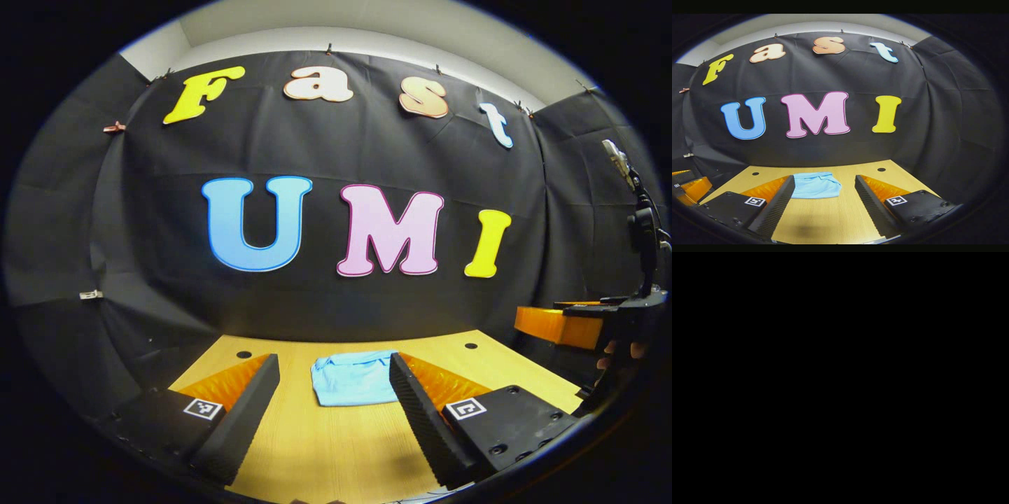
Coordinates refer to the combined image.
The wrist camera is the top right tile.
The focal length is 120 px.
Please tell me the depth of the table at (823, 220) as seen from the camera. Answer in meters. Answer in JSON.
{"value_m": 0.299}
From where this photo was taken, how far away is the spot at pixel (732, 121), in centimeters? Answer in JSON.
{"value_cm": 51.1}
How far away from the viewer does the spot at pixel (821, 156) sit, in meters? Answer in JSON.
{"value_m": 0.713}
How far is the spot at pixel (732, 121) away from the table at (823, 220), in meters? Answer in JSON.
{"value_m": 0.759}
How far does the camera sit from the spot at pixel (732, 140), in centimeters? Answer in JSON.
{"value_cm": 52.4}
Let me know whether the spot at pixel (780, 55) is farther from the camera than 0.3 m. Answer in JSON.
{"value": true}
